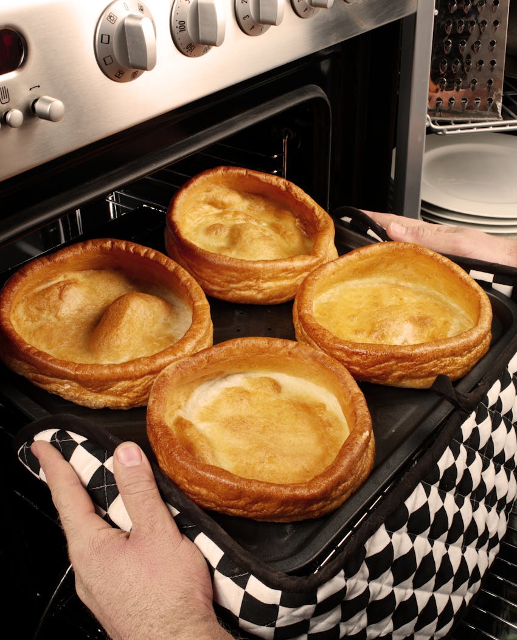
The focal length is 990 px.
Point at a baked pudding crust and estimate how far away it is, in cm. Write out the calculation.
Position in the image: (250, 489)
Opposite edges: (149, 406), (371, 460)
Size in pixels = √((371 − 149)² + (460 − 406)²) = 228 px
Real size ≈ 12.2 cm
Depth = focal length × real size ÷ size in pixels = 990 × 12.2 ÷ 228 = 53.0 cm
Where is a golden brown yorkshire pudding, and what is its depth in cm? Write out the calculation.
Position in the image: (262, 429)
Opposite edges: (147, 408), (373, 451)
Size in pixels = √((373 − 147)² + (451 − 408)²) = 230 px
Real size ≈ 12.8 cm
Depth = focal length × real size ÷ size in pixels = 990 × 12.8 ÷ 230 = 55.1 cm
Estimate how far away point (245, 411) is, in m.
0.564
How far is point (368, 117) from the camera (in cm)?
70.7
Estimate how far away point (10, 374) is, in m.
0.592
